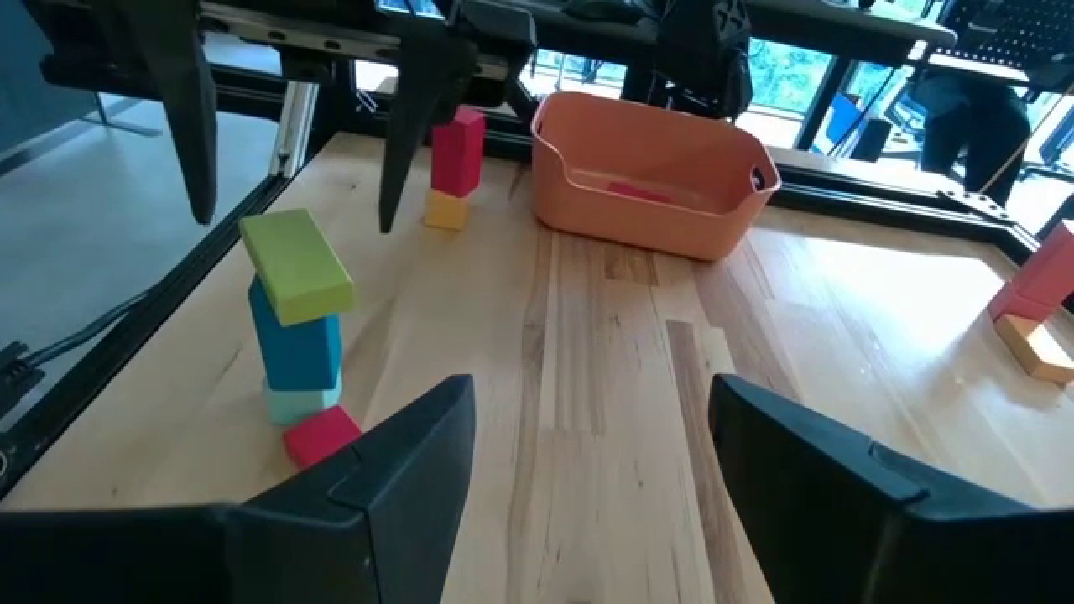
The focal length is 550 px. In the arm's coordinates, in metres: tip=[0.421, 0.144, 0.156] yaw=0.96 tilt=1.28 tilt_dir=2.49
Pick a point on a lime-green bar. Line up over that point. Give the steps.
Lime-green bar: at (296, 262)
Going straight down, the gripper lands: below the image
Gap right in the image: about -0.106 m
Gap up in the image: about 0.109 m
Image right, in the arm's axes = (cos(yaw), sin(yaw)) = (cos(0.96), sin(0.96)) = (0.574, 0.819)
Image up, in the arm's axes = (-sin(yaw), cos(yaw)) = (-0.819, 0.574)
Move = gap right * image right + gap up * image up = -0.106 * (0.574, 0.819) + 0.109 * (-0.819, 0.574) = (-0.150, -0.024) m
New position = tip + move = (0.421, 0.144) + (-0.150, -0.024) = (0.271, 0.120) m
Length of the move = sqrt((-0.150)^2 + (-0.024)^2) = 0.152 m
Already lined up (within 0.02 m)? 0.152 >= 0.02, so no
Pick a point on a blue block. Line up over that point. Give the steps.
Blue block: at (301, 349)
Going straight down, the gripper lands: below the image
Gap right in the image: about -0.108 m
Gap up in the image: about 0.105 m
Image right, in the arm's axes = (cos(yaw), sin(yaw)) = (cos(0.96), sin(0.96)) = (0.574, 0.819)
Image up, in the arm's axes = (-sin(yaw), cos(yaw)) = (-0.819, 0.574)
Move = gap right * image right + gap up * image up = -0.108 * (0.574, 0.819) + 0.105 * (-0.819, 0.574) = (-0.148, -0.028) m
New position = tip + move = (0.421, 0.144) + (-0.148, -0.028) = (0.273, 0.116) m
Length of the move = sqrt((-0.148)^2 + (-0.028)^2) = 0.151 m
Already lined up (within 0.02 m)? 0.151 >= 0.02, so no
